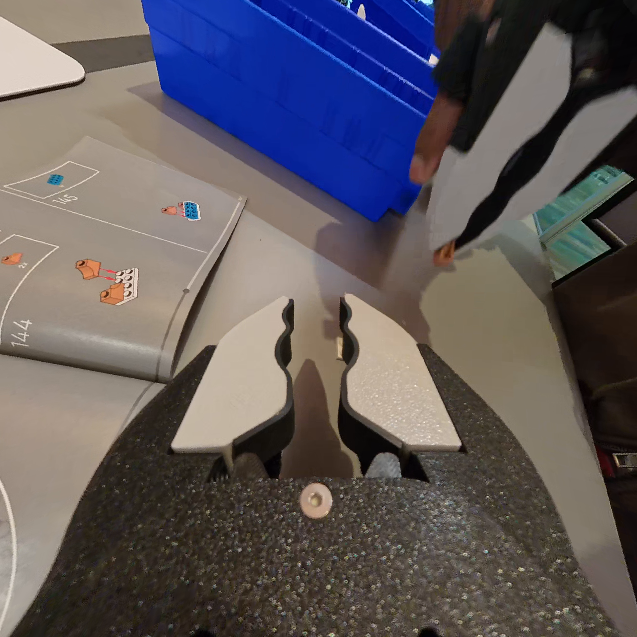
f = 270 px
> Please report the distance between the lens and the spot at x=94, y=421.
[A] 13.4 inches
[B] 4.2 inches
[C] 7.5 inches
[B]
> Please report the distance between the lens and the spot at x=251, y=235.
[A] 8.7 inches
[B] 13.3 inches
[A]
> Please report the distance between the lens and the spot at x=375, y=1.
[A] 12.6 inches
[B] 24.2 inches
[B]
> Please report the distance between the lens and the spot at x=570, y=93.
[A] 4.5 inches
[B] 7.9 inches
[A]
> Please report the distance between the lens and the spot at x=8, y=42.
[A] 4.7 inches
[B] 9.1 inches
[B]
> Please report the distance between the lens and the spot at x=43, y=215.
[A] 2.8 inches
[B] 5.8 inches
[B]
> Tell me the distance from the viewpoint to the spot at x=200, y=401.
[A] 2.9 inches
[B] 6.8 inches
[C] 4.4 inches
[A]
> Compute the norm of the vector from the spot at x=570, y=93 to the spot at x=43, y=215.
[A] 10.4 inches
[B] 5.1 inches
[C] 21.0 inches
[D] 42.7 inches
[A]
